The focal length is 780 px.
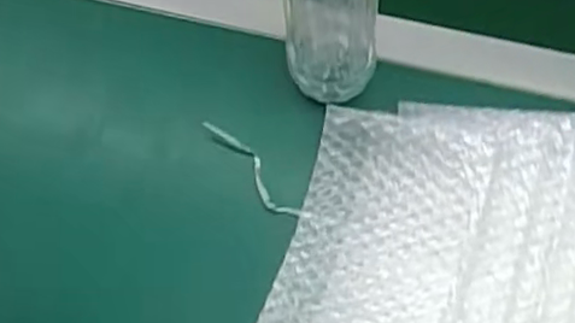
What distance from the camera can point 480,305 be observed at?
46.8 cm

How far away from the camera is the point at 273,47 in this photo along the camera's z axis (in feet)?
1.971

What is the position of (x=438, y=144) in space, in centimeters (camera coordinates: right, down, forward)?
(9.9, -1.2, 50.5)

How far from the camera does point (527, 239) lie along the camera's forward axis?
473 mm

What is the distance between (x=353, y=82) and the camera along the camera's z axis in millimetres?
562

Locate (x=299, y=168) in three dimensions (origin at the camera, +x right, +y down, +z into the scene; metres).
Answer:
(0.010, 0.004, 0.608)

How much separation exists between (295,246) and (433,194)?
0.329 feet

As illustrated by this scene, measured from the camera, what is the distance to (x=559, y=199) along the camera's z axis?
475mm

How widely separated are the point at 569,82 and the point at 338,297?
0.245 metres

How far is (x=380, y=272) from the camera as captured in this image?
50.3cm

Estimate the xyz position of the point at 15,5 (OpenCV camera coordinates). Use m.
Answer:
(-0.234, -0.135, 0.667)

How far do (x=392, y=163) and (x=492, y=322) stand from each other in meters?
0.121

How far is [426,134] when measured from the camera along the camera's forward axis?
51.0 cm

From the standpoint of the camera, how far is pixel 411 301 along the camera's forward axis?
0.487 m

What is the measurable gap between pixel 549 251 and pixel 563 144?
0.067 meters

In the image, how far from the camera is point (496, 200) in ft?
1.601
